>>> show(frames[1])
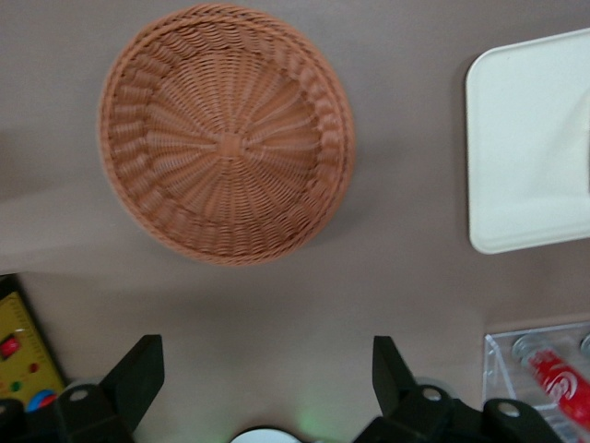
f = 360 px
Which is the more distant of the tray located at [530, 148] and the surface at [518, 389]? the surface at [518, 389]
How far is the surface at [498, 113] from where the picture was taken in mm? 443 millimeters
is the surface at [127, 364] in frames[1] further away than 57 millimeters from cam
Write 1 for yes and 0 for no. 1
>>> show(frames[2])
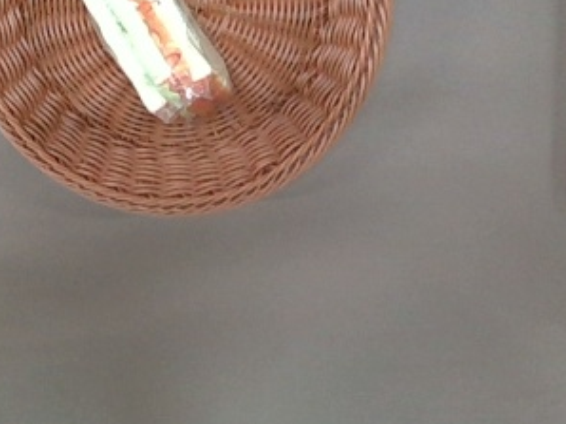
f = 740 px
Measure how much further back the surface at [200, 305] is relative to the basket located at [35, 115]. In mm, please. 105 millimeters
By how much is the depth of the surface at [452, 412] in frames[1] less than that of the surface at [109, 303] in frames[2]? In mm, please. 523 millimeters
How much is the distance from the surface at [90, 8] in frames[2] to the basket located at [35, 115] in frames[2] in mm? 98 millimeters
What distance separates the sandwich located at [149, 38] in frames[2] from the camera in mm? 446 millimeters
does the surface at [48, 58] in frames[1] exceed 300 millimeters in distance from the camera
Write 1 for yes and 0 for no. 1
